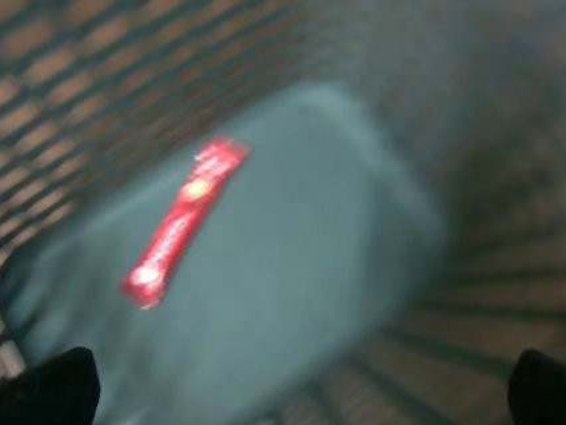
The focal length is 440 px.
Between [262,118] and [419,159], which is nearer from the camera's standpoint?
[419,159]

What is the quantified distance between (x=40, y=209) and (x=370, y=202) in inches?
10.58

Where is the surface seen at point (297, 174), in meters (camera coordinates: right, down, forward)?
(0.013, -0.034, 0.396)

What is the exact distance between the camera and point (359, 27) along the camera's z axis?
1.071ft

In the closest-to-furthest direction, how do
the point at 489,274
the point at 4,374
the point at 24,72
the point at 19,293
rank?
1. the point at 24,72
2. the point at 489,274
3. the point at 4,374
4. the point at 19,293

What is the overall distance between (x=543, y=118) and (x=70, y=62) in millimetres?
268

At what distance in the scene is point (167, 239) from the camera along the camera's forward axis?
0.381 m

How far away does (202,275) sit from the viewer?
0.375 m

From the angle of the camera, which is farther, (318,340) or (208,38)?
(318,340)

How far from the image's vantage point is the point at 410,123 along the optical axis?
0.345m

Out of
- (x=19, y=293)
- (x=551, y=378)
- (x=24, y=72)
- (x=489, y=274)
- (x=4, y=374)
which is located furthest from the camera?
(x=19, y=293)

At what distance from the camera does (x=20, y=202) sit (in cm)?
31.9

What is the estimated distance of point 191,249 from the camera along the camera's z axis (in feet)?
1.249

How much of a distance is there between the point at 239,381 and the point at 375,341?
0.116 meters

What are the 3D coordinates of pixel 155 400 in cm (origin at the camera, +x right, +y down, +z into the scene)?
(-10.3, 15.2, 35.2)

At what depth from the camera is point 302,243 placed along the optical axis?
378 mm

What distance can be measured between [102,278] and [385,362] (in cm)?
24.5

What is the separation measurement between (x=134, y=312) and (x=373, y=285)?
20.4 centimetres

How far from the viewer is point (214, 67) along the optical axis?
1.069 feet

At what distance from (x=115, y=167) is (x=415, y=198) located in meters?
0.255

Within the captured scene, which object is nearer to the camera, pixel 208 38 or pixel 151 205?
pixel 208 38

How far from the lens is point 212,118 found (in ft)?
1.245

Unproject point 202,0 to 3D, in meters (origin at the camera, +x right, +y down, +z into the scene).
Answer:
(-0.049, -0.129, 0.268)
